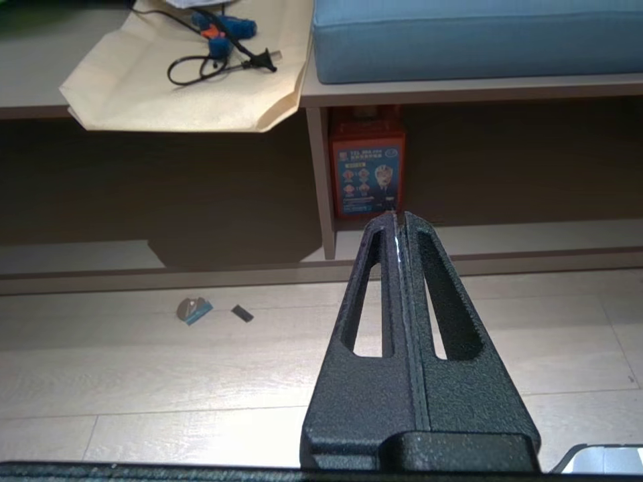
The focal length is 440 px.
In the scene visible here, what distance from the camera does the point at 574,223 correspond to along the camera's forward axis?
844mm

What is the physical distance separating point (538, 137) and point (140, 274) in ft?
3.059

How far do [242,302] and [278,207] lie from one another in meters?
0.213

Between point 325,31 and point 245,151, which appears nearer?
point 325,31

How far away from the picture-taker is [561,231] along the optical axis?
0.835m

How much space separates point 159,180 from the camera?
102.5 centimetres

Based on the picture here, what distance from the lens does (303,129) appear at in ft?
3.571

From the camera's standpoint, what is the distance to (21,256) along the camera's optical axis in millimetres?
926

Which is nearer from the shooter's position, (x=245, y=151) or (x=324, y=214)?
(x=324, y=214)

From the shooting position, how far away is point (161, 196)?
99.5 cm

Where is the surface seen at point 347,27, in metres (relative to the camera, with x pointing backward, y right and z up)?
(-0.544, 0.033, 0.265)

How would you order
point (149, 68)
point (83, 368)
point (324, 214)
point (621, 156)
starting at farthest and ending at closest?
1. point (621, 156)
2. point (83, 368)
3. point (324, 214)
4. point (149, 68)

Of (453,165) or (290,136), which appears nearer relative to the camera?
(453,165)

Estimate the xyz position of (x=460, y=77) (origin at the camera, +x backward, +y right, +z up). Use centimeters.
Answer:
(-58.1, 18.9, 22.2)

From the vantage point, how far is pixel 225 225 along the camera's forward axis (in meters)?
0.926

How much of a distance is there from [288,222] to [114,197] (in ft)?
1.311

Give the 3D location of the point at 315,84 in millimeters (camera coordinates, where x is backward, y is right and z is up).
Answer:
(-597, -6, 213)

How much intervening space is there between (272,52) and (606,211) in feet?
2.372

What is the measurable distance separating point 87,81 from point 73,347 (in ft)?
1.688

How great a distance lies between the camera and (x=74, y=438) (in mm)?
752

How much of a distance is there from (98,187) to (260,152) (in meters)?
0.370

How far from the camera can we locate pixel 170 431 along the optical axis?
0.740 meters

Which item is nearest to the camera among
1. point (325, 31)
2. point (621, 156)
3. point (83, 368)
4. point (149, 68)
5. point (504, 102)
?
point (325, 31)
